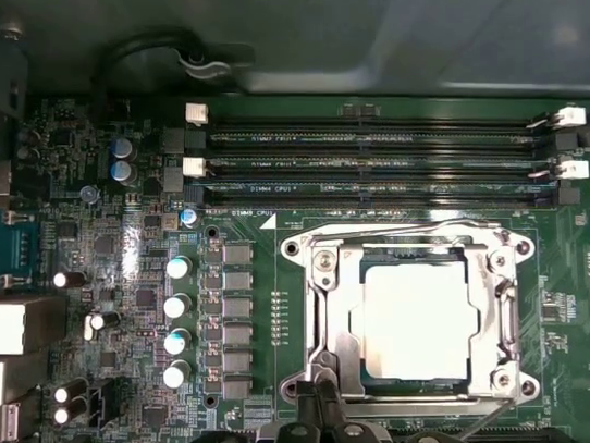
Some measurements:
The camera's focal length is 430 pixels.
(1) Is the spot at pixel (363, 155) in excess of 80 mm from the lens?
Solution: yes
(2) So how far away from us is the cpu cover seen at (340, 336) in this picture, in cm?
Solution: roughly 16.5 cm
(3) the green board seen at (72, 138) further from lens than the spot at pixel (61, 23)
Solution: yes
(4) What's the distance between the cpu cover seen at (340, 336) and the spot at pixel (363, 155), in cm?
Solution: roughly 7.2 cm
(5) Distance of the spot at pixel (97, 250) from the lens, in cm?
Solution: roughly 17.1 cm
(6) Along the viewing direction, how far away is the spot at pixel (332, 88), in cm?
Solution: roughly 17.6 cm
